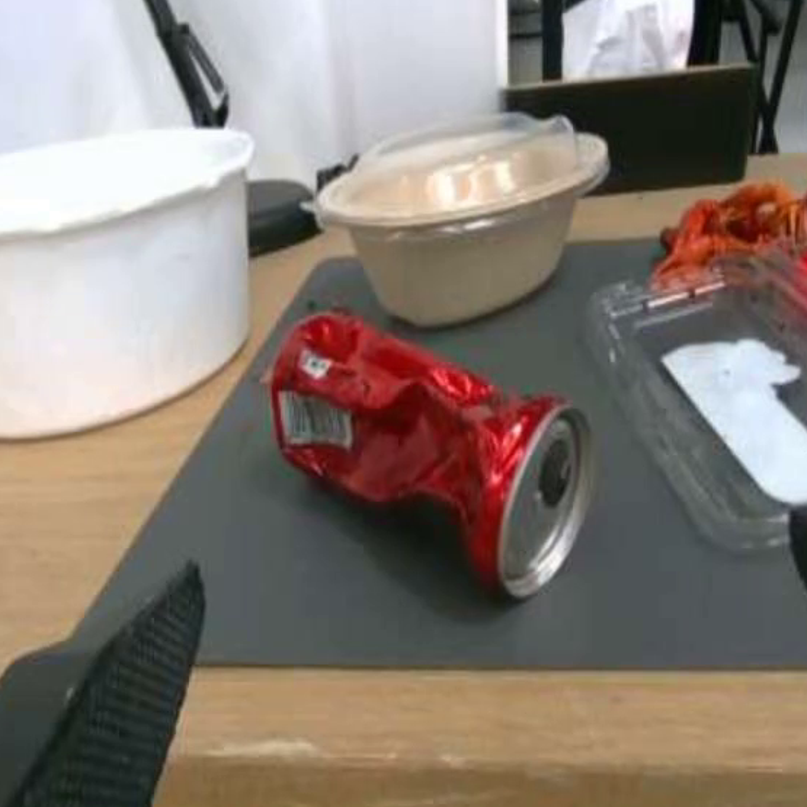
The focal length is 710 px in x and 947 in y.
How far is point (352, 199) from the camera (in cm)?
44.4
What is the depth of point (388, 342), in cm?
28.9
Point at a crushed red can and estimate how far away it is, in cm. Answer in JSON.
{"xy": [419, 439], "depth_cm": 25.3}
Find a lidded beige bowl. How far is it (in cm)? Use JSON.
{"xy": [463, 236], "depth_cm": 39.2}
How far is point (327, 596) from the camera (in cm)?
25.4
